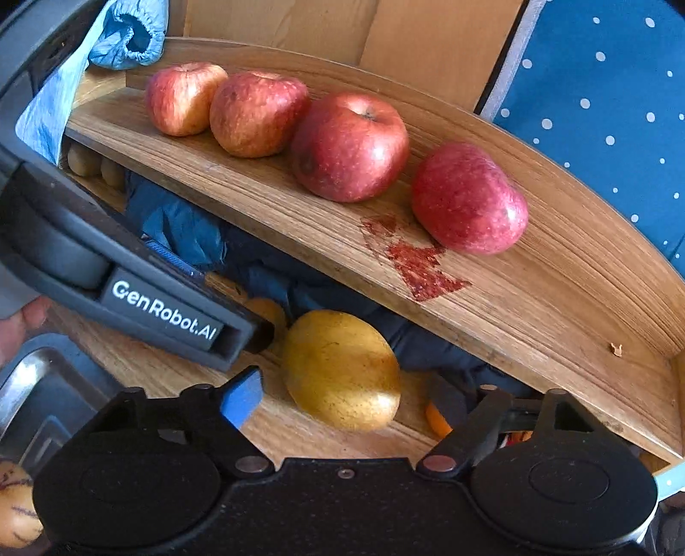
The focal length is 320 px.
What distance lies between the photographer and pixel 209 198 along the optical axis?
0.531ft

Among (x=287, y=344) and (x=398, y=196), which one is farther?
(x=398, y=196)

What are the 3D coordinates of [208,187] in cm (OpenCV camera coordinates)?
(-7.9, -6.1, 16.5)

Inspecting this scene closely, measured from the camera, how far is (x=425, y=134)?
18.6cm

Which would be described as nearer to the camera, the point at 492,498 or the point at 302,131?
the point at 492,498

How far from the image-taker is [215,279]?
0.205 m

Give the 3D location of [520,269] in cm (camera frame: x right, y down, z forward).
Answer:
(11.4, -1.6, 18.8)

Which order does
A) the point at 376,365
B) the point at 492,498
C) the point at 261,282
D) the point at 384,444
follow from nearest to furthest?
the point at 492,498 < the point at 376,365 < the point at 384,444 < the point at 261,282

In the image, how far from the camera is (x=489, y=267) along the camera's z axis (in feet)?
0.589

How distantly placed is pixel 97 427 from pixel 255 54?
0.850 feet

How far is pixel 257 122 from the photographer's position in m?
0.160

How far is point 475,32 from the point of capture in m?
0.140

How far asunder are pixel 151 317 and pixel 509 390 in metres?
0.192

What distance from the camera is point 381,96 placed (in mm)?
183

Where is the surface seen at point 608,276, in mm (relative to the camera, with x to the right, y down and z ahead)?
(196, -13, 180)

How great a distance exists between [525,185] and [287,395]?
0.196 m

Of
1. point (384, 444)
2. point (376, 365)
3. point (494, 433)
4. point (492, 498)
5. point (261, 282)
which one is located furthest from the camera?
point (261, 282)

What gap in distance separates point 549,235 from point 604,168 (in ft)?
0.216

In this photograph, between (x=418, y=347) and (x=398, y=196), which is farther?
(x=398, y=196)

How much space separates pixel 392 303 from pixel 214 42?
0.863 ft

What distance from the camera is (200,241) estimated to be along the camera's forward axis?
183 mm

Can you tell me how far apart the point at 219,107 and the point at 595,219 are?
25.3 cm

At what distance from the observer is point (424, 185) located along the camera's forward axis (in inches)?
6.28
